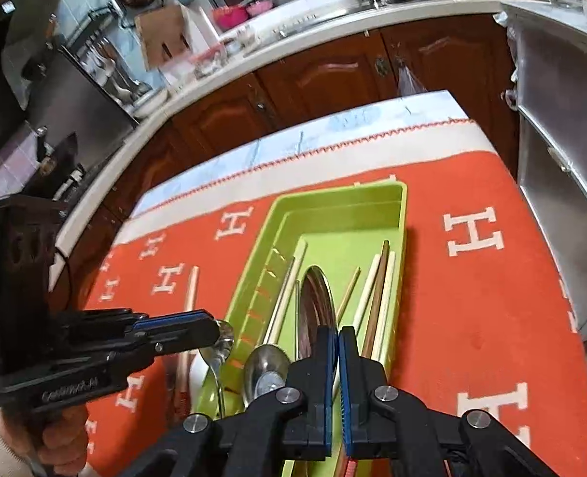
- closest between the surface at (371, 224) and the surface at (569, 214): The surface at (371, 224)
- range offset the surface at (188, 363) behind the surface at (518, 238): 7.0 cm
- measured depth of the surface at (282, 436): 6.4 cm
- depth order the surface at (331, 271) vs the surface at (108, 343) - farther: The surface at (331, 271)
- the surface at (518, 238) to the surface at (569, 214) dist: 47.9 cm
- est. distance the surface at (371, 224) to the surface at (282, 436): 20.4 cm
